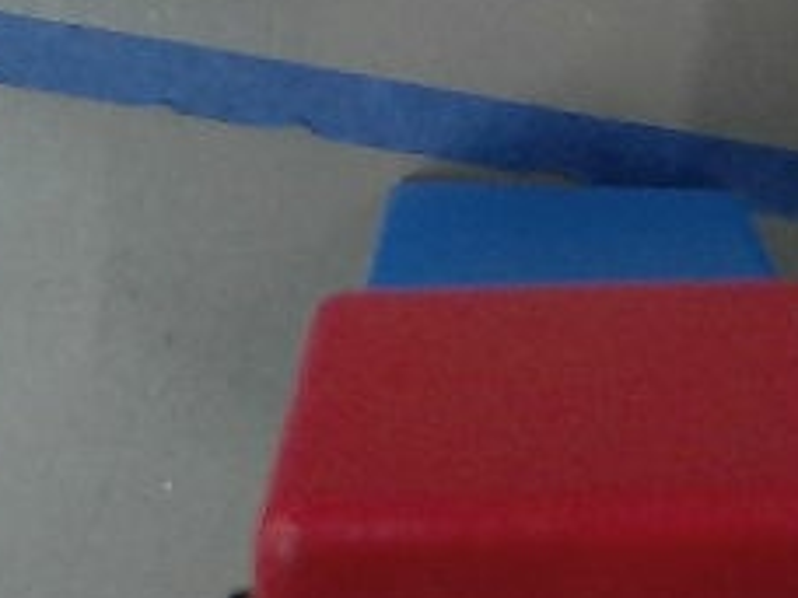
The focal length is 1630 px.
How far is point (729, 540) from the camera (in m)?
0.12
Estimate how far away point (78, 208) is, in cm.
22.5
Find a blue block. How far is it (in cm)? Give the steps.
Pixel: (446, 229)
Edge pixels: (379, 236), (757, 236)
Apparent size = 757 - 379 = 378 px
True size: about 4.6 cm
Depth = focal length * true size / apparent size = 1630 * 4.6 / 378 = 19.8 cm
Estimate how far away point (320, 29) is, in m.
0.22
